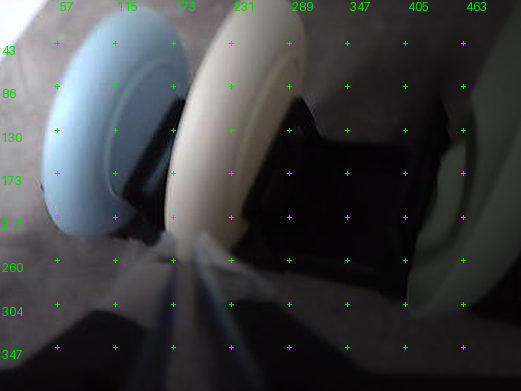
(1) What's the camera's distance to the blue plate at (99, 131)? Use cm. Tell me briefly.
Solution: Around 44.7 centimetres.
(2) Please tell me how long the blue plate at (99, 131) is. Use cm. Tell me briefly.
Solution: 18.7 centimetres end to end.
